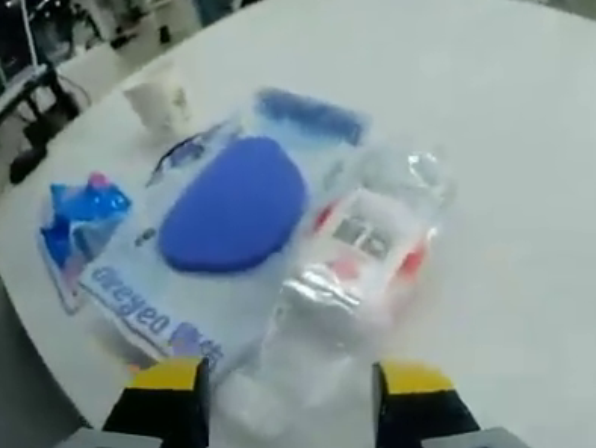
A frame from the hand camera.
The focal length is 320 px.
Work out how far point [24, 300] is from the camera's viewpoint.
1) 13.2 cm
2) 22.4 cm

2)

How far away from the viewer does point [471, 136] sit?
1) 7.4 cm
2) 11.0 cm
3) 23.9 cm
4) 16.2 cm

3)

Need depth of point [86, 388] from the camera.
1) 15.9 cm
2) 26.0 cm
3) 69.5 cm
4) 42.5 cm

1)

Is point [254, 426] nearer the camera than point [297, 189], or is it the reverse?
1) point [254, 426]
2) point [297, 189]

1)

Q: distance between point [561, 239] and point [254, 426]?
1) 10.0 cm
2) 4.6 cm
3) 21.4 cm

3)

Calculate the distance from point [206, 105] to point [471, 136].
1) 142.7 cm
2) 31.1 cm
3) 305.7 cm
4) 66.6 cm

2)

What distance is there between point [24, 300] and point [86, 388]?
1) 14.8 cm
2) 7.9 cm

1)

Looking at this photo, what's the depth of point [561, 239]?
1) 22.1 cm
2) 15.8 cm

2)

